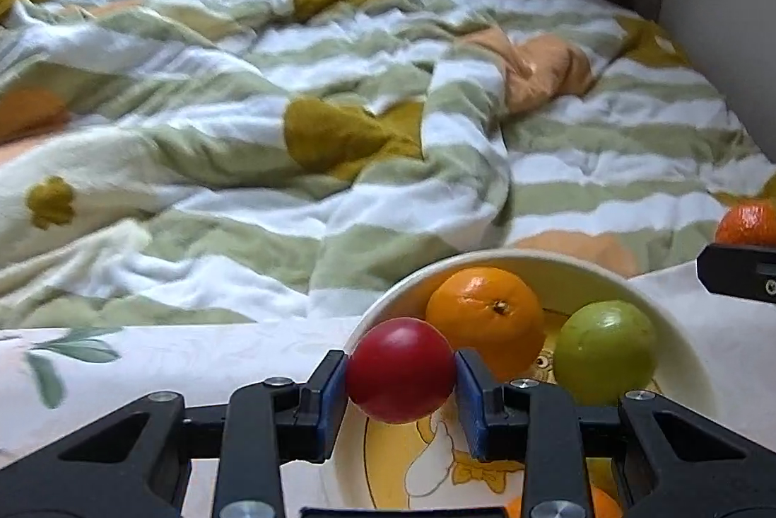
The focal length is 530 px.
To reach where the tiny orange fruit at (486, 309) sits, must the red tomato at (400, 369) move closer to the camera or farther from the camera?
farther
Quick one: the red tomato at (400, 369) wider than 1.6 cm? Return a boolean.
True
